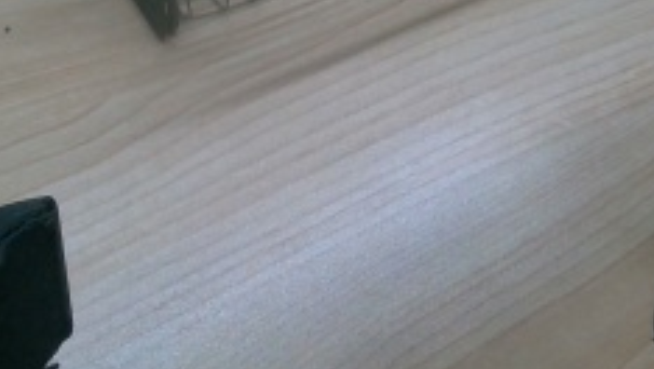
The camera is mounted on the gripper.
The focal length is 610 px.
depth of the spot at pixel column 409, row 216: 16.9 centimetres.
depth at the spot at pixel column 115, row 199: 16.6 centimetres.
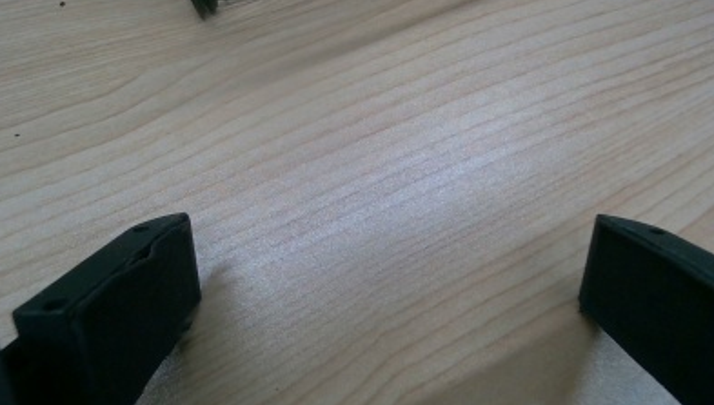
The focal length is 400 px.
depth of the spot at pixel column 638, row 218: 10.8 centimetres.
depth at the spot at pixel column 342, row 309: 9.5 centimetres.
